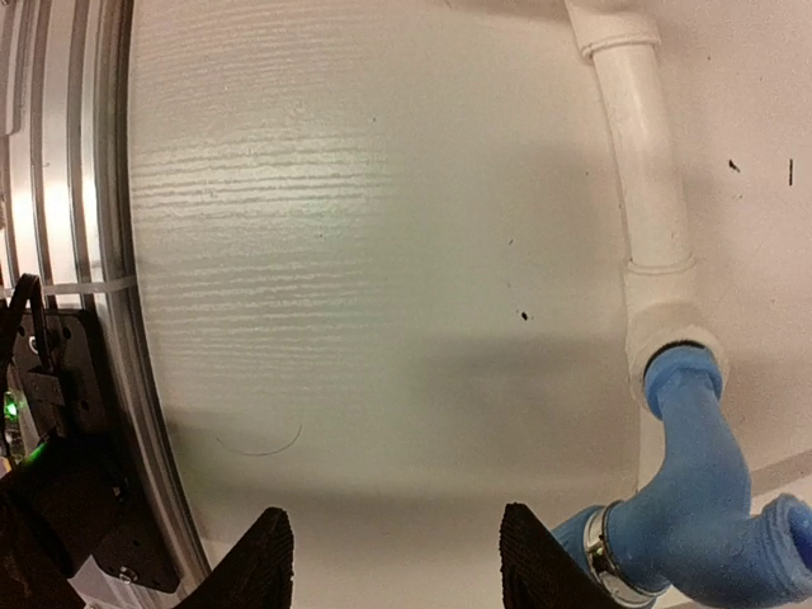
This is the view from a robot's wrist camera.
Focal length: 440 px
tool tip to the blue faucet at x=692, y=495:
6.6 cm
